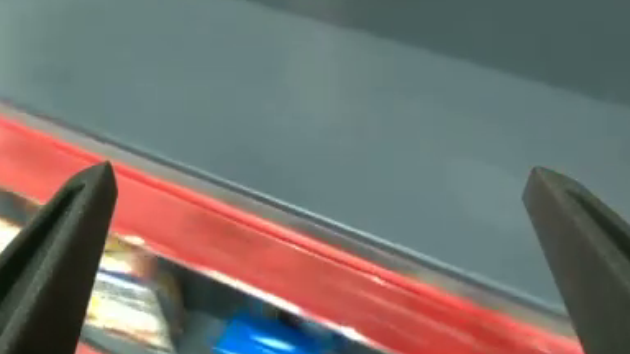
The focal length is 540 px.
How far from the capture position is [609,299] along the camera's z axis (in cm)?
9.4

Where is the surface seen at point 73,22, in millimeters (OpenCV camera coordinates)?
(-154, -99, 335)

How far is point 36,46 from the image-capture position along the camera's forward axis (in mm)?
317

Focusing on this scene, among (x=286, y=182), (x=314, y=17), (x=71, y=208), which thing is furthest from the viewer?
(x=314, y=17)

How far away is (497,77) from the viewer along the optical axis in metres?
0.34

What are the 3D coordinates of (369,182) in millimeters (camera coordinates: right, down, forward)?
(27, 3, 278)

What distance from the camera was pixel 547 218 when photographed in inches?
4.60

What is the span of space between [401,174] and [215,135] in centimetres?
10.1

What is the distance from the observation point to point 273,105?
305 millimetres

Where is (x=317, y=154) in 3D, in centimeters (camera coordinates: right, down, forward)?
(0.1, -1.2, 28.6)

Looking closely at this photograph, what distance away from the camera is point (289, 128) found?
29.6cm

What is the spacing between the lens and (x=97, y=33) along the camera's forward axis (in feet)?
1.08

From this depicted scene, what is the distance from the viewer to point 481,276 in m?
0.25

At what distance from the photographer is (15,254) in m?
0.09

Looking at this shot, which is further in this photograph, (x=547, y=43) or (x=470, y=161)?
(x=547, y=43)

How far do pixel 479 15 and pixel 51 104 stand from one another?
0.28 metres

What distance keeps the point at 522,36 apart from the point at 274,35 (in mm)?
166

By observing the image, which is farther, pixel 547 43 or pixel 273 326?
pixel 273 326

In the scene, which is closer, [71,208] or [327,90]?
[71,208]

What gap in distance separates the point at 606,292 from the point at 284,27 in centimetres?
29.0

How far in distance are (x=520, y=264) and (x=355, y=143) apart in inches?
4.06

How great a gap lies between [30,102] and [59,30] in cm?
6.4

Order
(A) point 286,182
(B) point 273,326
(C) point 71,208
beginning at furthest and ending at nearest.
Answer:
1. (B) point 273,326
2. (A) point 286,182
3. (C) point 71,208
